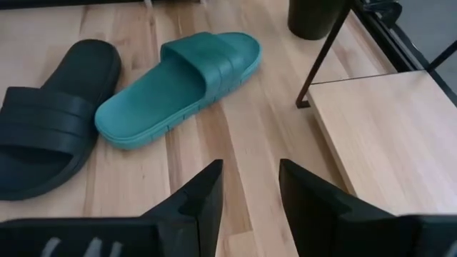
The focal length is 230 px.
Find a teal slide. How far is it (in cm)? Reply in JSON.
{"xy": [178, 86], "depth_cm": 31.6}
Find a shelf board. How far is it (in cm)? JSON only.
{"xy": [385, 128], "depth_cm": 28.7}
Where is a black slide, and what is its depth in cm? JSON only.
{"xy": [50, 114], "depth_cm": 25.1}
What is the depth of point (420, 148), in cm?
27.4
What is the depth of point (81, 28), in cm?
39.8
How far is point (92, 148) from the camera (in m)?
0.291
